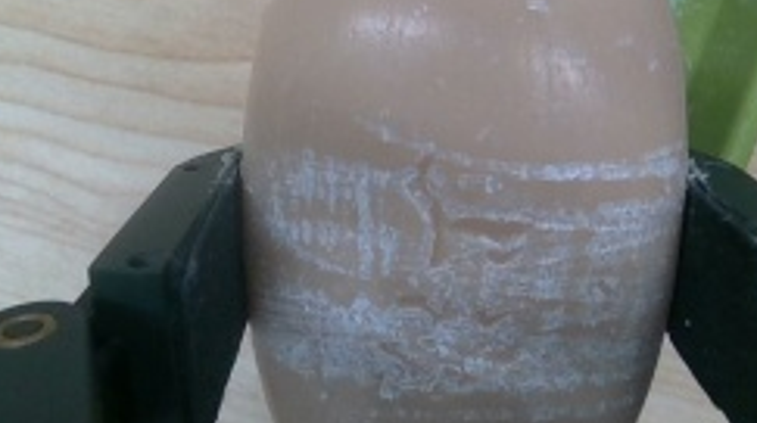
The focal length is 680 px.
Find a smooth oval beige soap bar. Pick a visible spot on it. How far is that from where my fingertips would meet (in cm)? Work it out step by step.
Where the fingertips would meet: pixel (463, 213), depth ≈ 11.2 cm
Smooth oval beige soap bar: pixel (462, 147), depth ≈ 7.1 cm
Forward = object depth - fingertip depth = 7.1 - 11.2 = -4.1 cm
Right of the fingertips ≈ -0.3 cm
Down from the fingertips ≈ -0.9 cm
Distance = √(forward² + right² + down²) = √((-4.1)² + (-0.3)² + (-0.9)²) = 4.2 cm
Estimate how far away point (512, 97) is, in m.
0.071
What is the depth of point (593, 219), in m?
0.076
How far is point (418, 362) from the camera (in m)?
0.079
